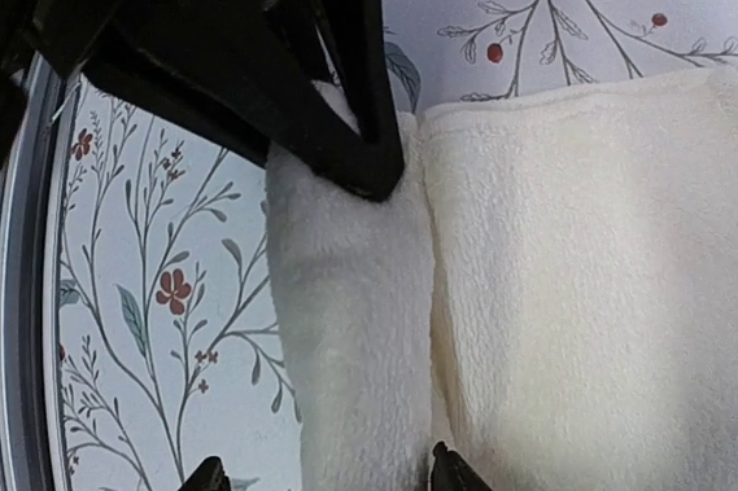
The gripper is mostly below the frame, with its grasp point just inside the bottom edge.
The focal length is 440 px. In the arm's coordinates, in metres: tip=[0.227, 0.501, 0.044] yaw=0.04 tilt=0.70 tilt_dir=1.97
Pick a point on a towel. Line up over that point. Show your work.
Towel: at (350, 259)
Spot straight below the gripper: (331, 475)
Error right in the picture ~ 0.006 m
Error up in the picture ~ 0.050 m
Picture right, in the arm's axes = (cos(yaw), sin(yaw)) = (cos(0.04), sin(0.04)) = (0.999, 0.040)
Picture up, in the arm's axes = (-sin(yaw), cos(yaw)) = (-0.040, 0.999)
Move = error right * picture right + error up * picture up = 0.006 * (0.999, 0.040) + 0.050 * (-0.040, 0.999) = (0.004, 0.050) m
New position = tip + move = (0.227, 0.501) + (0.004, 0.050) = (0.231, 0.551) m
Distance to move = sqrt(0.004**2 + 0.050**2) = 0.050 m
Lined up already (within 0.02 m)? 0.050 >= 0.02, so no
